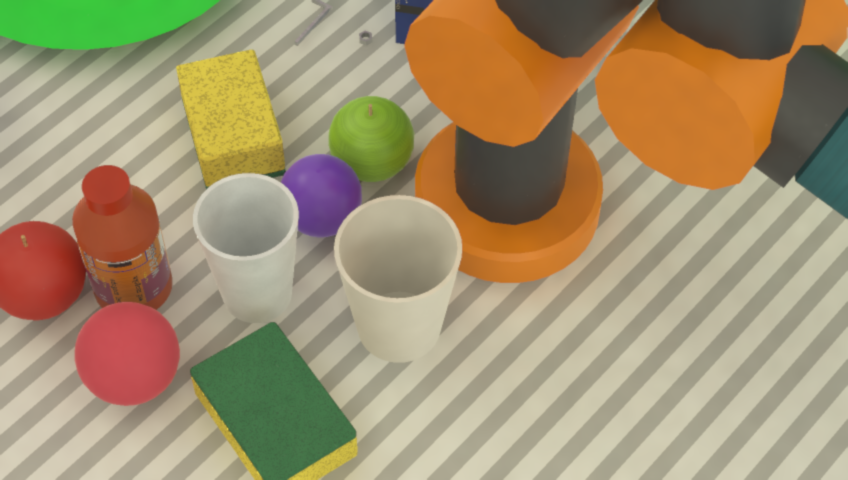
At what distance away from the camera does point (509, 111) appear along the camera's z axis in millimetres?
952

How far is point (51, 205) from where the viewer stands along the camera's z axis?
1.14 metres

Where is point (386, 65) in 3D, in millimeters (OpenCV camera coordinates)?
(-28, -131, 1211)

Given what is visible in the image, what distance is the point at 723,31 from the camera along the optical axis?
82.2cm

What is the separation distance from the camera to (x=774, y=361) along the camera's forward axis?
1.07 m

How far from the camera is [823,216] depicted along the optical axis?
3.734 ft

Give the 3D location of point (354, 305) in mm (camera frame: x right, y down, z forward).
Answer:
(-44, 41, 1019)

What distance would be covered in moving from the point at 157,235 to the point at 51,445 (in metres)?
0.15

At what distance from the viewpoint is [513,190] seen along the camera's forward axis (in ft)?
3.47

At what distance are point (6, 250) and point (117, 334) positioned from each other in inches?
4.11

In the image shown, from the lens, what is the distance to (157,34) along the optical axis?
1196 millimetres

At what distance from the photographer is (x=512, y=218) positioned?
1084mm

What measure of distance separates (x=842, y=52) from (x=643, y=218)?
22.3 cm

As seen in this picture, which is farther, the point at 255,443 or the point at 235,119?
the point at 235,119

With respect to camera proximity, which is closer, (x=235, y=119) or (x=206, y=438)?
(x=206, y=438)

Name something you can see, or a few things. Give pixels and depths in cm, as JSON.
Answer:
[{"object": "bottle", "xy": [121, 240], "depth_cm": 101.7}, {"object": "cup", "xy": [249, 230], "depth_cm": 107.9}]

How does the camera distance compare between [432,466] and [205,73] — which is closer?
[432,466]

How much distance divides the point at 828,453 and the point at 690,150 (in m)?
0.27
